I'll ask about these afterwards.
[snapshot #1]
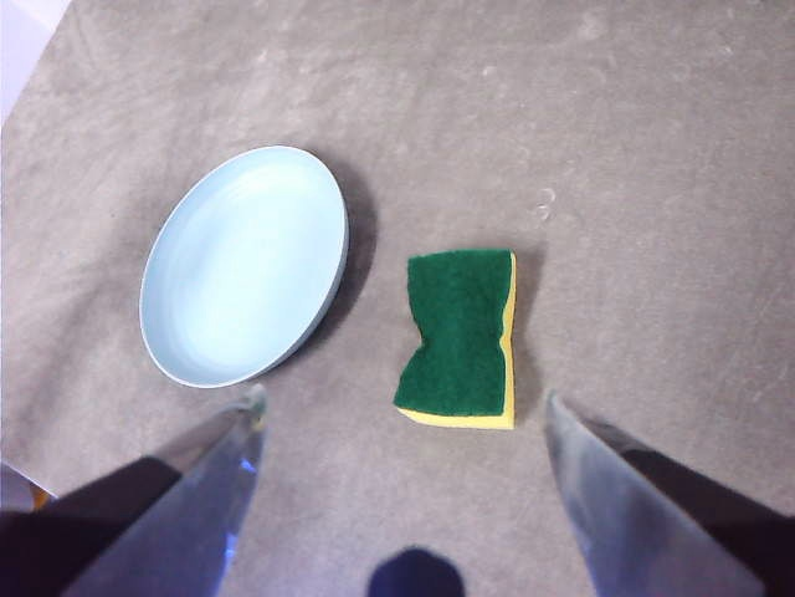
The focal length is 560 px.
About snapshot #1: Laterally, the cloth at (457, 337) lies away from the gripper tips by 29 mm right.
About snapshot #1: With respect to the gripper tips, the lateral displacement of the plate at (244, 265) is 133 mm left.
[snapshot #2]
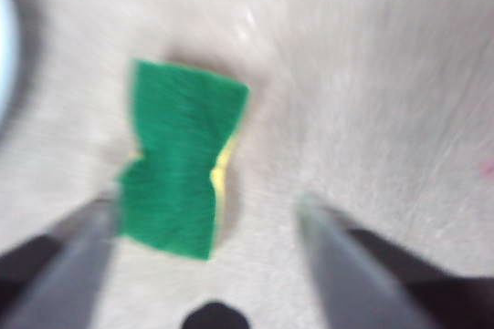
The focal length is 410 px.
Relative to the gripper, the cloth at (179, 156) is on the left.
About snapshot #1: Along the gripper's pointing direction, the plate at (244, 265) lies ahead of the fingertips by 322 mm.
